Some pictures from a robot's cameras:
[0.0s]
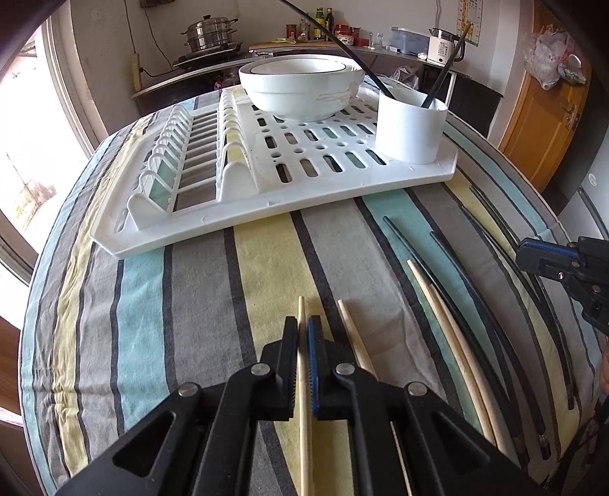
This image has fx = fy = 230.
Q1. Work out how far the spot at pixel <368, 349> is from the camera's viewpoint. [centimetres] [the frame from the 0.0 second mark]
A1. 12.0

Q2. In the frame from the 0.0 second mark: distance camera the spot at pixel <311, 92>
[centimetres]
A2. 19.2

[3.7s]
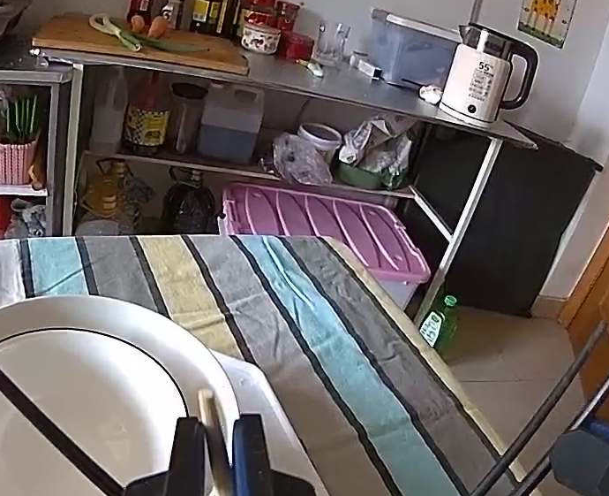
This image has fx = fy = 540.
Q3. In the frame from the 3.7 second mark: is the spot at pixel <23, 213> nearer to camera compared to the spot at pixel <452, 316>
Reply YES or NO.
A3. YES.

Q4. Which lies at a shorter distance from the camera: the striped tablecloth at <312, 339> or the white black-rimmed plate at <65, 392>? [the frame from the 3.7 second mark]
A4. white black-rimmed plate

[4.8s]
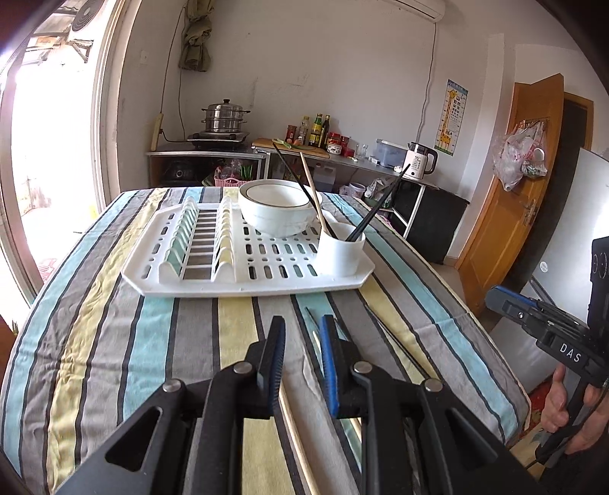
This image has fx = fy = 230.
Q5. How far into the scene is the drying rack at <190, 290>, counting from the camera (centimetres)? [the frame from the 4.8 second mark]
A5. 27.1

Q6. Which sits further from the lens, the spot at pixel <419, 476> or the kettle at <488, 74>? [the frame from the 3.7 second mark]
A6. kettle at <488, 74>

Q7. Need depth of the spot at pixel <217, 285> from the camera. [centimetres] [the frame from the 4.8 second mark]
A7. 29.2

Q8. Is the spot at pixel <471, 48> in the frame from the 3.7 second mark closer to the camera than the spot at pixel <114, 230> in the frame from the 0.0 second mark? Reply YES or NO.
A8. NO.

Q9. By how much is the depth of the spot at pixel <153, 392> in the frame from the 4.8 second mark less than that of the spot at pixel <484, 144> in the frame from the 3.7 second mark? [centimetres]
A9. 129.2

